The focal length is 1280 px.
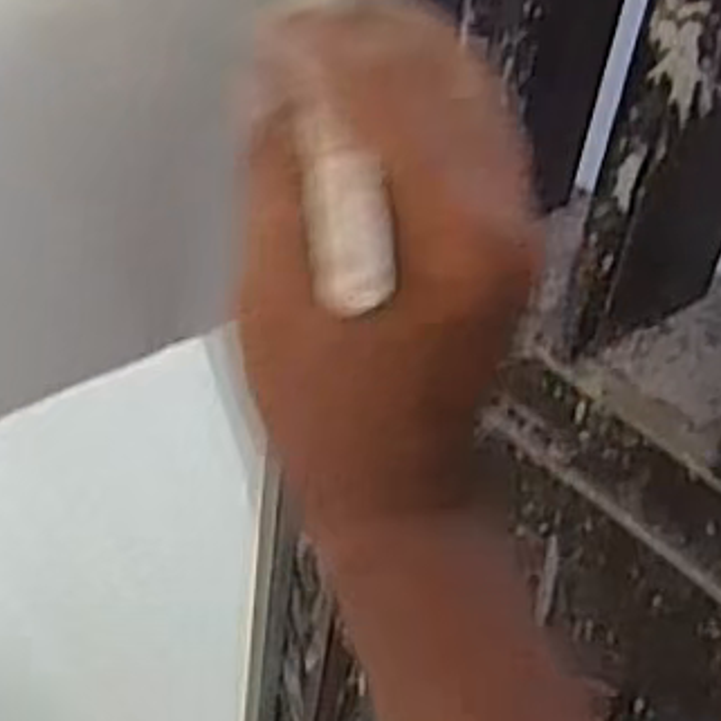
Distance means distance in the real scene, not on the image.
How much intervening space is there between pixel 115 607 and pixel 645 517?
1.520 metres

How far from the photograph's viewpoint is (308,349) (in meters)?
0.335

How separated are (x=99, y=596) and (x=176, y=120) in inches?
61.61

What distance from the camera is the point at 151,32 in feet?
1.377

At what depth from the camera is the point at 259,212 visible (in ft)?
1.136

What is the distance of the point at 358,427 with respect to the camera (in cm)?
34.2

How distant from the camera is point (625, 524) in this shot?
51.2cm

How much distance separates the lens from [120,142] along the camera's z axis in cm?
43.7

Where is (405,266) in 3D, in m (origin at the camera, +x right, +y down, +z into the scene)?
(0.011, -0.024, 0.330)

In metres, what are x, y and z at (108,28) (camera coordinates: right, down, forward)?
(-0.082, -0.108, 0.414)

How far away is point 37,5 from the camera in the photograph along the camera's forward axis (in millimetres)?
398

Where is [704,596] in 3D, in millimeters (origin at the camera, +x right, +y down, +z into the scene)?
(128, 89, 495)

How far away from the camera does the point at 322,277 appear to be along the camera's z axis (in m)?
0.318

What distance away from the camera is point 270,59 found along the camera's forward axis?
14.62 inches
